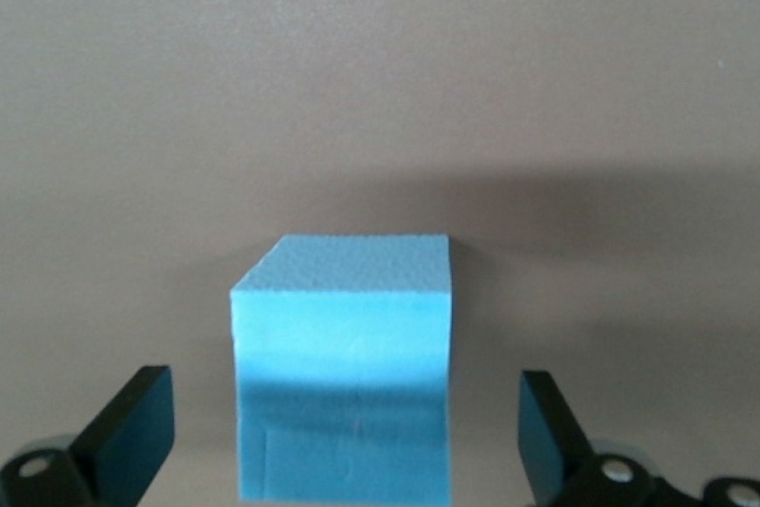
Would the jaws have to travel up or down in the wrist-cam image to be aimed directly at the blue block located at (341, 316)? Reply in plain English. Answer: Going by the hand-eye camera, the hand must shift toward the blue block up.
